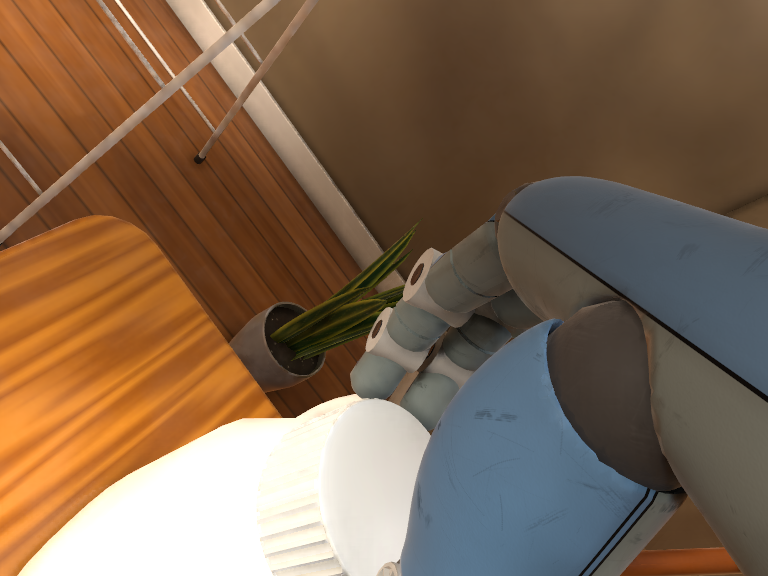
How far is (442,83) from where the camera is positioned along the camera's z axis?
125.1 cm

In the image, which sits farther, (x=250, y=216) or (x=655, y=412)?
(x=250, y=216)

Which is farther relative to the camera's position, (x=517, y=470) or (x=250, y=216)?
(x=250, y=216)

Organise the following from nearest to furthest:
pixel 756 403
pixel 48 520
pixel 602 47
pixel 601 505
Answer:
pixel 756 403, pixel 601 505, pixel 48 520, pixel 602 47

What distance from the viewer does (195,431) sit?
1.609ft

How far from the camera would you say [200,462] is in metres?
0.31

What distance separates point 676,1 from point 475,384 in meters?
1.15

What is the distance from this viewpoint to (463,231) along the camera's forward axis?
54.56 inches

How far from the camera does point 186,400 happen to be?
49.6 cm

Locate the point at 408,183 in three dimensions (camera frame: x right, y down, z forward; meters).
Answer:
(0.057, -0.245, 1.386)

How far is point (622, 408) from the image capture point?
10.4 cm

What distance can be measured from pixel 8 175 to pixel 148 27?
560 millimetres

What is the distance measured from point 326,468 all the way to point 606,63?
1.10m

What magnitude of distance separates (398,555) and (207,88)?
1.36 metres

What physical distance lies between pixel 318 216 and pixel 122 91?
51.9 centimetres

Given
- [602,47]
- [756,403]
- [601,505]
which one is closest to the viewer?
[756,403]

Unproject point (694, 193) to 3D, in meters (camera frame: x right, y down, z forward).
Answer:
(0.605, -0.184, 1.154)

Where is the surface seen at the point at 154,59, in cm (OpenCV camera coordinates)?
(-50.4, -50.2, 130.1)

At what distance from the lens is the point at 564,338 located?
11.8 cm

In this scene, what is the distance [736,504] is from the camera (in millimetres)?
82

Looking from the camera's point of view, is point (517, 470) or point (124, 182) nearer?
point (517, 470)

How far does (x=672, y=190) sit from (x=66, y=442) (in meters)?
1.13

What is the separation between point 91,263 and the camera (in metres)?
0.48
